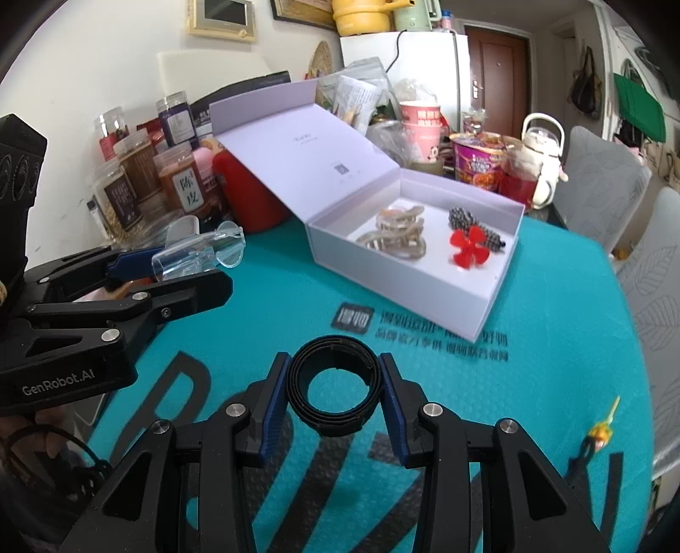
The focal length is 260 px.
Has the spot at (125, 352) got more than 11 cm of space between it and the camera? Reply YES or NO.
NO.
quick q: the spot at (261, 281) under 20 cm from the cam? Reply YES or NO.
NO.
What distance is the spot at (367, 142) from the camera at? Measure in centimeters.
40.3 cm.
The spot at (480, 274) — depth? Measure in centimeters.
28.3 cm.
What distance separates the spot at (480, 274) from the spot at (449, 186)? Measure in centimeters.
16.3 cm.
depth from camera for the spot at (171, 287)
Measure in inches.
3.9 in.
